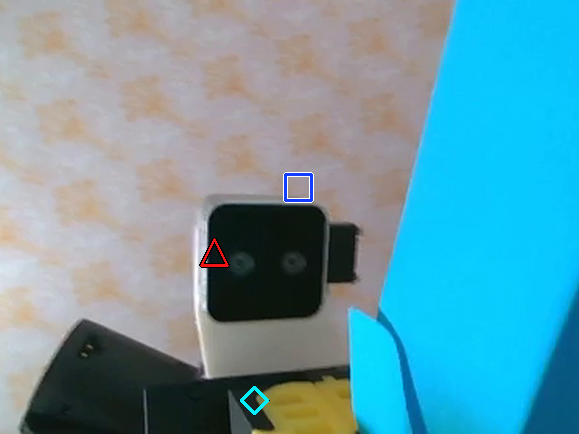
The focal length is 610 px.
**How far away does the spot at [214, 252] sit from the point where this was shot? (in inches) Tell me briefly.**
Around 8.3 inches.

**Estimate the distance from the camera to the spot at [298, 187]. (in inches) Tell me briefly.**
It's 30.0 inches away.

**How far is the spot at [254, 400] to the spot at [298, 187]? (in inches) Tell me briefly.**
Straight line: 23.5 inches.

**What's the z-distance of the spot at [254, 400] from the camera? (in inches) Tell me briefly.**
Somewhere near 6.8 inches.

